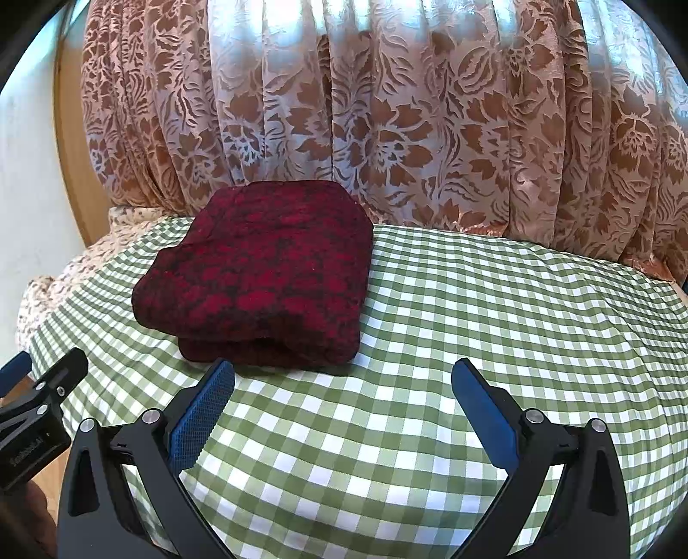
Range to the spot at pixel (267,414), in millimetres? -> 198 mm.
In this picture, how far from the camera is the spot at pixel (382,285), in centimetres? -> 33.7 cm.
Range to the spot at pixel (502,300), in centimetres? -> 30.9 cm.
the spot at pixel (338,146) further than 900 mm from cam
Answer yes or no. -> No.
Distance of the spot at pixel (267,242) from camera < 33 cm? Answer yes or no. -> Yes.
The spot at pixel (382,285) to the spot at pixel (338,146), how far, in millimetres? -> 269 mm.
